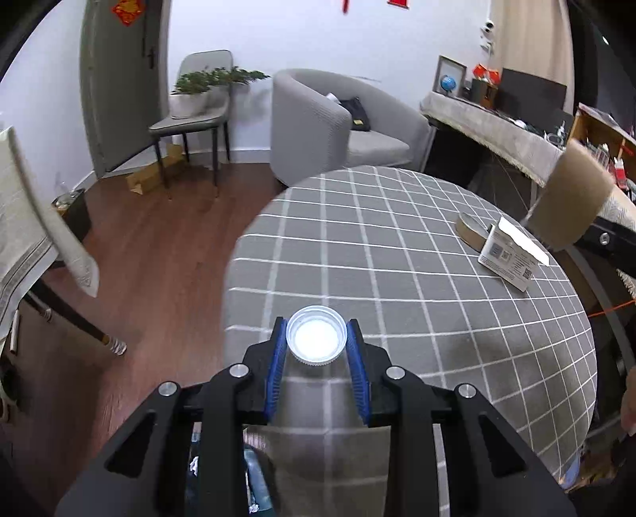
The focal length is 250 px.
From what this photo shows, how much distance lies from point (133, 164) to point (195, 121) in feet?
3.948

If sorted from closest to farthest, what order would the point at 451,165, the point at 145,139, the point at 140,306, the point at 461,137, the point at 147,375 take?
the point at 147,375, the point at 140,306, the point at 461,137, the point at 451,165, the point at 145,139

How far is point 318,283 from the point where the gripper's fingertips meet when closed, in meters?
0.062

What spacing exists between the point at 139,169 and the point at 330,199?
80.09 inches

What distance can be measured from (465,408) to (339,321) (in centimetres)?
7.9

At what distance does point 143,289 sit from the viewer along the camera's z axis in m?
0.746

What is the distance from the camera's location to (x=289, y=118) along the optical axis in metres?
0.893

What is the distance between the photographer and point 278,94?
0.877m

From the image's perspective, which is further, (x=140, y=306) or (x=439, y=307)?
(x=140, y=306)

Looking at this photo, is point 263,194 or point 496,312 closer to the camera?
point 496,312

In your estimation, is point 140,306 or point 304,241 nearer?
point 304,241

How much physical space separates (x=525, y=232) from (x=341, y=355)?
1.343ft

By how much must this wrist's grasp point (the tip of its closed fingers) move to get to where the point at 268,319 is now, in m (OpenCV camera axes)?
(-0.032, 0.003, 0.031)

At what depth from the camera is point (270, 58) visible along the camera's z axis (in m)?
1.056

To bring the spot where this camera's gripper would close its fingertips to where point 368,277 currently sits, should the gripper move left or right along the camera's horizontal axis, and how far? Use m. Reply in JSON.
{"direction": "right", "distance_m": 0.044}

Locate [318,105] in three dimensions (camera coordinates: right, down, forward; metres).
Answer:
(0.010, -0.553, 0.732)

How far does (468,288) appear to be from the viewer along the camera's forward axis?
202mm

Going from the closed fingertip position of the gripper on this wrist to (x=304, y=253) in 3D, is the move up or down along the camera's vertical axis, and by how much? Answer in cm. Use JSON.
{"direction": "up", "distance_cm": 4.3}

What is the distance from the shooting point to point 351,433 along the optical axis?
112 millimetres

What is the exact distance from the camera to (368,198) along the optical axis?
11.62 inches

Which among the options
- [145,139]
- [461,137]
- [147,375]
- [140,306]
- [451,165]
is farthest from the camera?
[145,139]

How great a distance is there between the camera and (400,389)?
0.228ft

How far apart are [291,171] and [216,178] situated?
42.8 cm

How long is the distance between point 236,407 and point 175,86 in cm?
134.9

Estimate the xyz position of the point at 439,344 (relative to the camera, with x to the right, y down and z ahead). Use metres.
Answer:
(0.092, 0.060, 0.158)

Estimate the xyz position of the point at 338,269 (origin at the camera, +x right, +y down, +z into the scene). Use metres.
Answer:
(0.018, 0.005, 0.203)

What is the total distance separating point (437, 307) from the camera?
0.183 m
